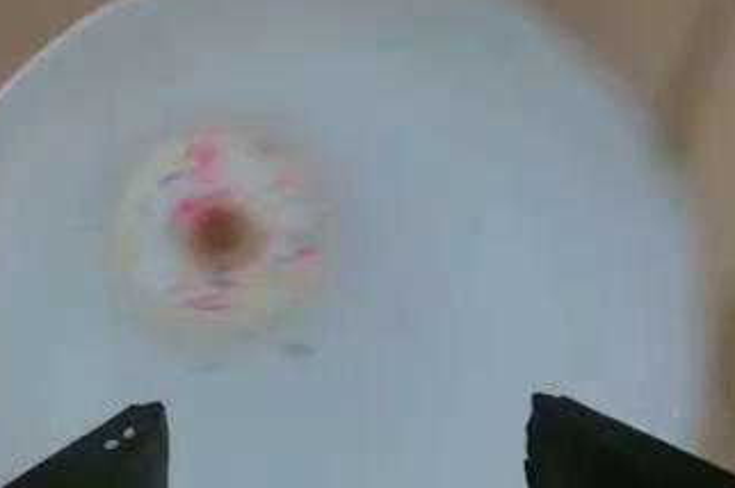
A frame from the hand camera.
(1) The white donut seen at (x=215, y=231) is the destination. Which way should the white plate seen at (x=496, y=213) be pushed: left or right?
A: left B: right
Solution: A
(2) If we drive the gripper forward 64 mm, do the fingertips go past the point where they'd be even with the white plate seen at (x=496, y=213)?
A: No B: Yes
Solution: A
